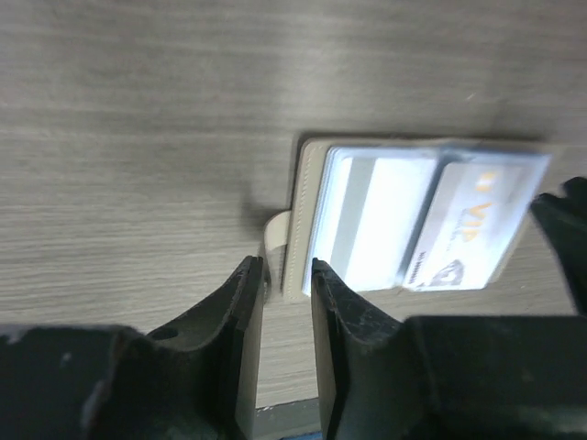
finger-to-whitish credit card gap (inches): 5
